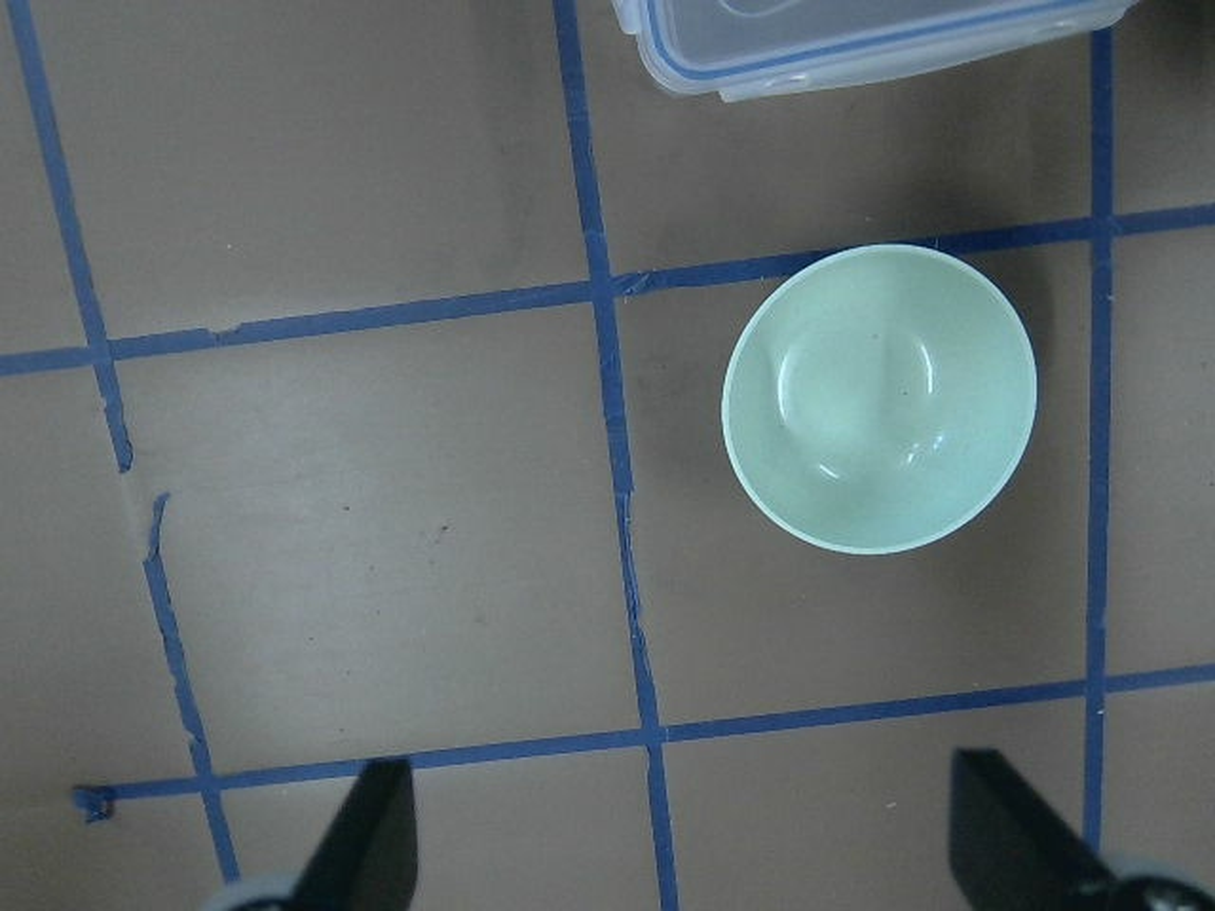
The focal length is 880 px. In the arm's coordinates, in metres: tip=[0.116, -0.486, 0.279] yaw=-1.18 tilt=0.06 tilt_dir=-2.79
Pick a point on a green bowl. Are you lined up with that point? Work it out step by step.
Green bowl: at (878, 397)
Spot straight below the gripper: (637, 470)
Gap right in the picture ≈ 0.118 m
Gap up in the picture ≈ 0.036 m
Picture right, in the arm's axes = (cos(yaw), sin(yaw)) = (cos(-1.18), sin(-1.18)) = (0.381, -0.925)
Picture up, in the arm's axes = (-sin(yaw), cos(yaw)) = (0.925, 0.381)
Move = gap right × picture right + gap up × picture up = 0.118 × (0.381, -0.925) + 0.036 × (0.925, 0.381) = (0.078, -0.095) m
Goal = tip + move = (0.116, -0.486) + (0.078, -0.095) = (0.194, -0.581) m
Length of the move = √(0.078² + (-0.095)²) = 0.123 m
Lined up (within 0.02 m)? 0.123 ≥ 0.02, so no
